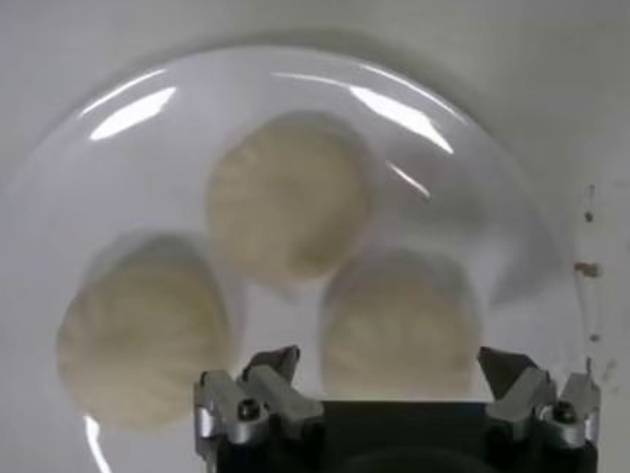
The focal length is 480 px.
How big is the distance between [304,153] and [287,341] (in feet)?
0.324

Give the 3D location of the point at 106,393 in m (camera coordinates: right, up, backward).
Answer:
(-0.106, -0.081, -0.255)

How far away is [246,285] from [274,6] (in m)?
0.154

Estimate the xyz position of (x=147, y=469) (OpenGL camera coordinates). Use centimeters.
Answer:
(-8.6, -12.1, -25.5)

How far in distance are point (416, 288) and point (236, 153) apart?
0.384 feet

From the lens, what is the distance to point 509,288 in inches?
9.27

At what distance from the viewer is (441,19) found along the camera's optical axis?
0.854 feet

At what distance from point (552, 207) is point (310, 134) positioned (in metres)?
0.137

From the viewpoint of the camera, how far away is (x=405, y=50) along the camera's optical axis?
261 millimetres

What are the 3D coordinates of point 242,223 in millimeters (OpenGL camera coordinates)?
(-37, 7, -257)

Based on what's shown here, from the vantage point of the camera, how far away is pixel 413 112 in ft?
0.760

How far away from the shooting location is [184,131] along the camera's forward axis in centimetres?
25.0

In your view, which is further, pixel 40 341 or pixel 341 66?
pixel 40 341

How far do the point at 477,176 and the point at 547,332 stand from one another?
0.088m

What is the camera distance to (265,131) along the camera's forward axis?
0.248m

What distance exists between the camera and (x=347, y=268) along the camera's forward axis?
0.829 feet

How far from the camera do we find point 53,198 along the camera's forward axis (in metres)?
0.253

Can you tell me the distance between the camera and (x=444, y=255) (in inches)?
9.55

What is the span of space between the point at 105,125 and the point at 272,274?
0.359 ft
